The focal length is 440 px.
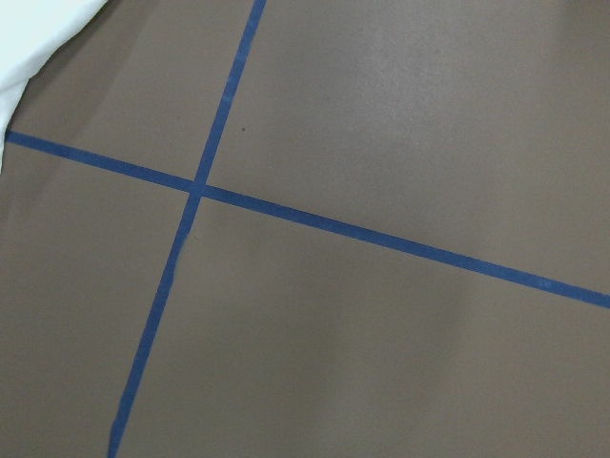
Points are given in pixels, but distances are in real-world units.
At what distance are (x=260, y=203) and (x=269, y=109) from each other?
79 mm

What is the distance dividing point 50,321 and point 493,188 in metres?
0.360

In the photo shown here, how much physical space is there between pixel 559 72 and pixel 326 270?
0.253 metres

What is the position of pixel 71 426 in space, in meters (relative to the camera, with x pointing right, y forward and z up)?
(-0.174, 0.326, -0.147)

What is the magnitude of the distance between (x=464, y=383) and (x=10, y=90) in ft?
1.354

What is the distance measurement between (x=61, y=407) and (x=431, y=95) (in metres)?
0.376

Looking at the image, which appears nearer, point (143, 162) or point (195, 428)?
point (195, 428)

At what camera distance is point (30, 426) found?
0.326 meters

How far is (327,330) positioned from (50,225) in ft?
0.764

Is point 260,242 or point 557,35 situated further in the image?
point 557,35

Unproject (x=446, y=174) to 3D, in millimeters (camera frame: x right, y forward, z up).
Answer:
(112, 352, 43)

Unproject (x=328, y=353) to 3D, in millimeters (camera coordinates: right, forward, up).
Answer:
(17, 334, -95)

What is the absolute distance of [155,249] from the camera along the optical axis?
0.345m

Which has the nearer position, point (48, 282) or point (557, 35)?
point (48, 282)

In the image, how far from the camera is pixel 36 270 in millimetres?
343

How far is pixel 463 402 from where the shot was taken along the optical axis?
32.8cm

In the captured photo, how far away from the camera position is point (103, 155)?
1.167 feet

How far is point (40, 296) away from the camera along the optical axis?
13.39 inches

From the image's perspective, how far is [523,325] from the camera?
336 mm

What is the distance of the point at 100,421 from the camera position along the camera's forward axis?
1.073 feet

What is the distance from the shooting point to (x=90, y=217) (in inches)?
13.73
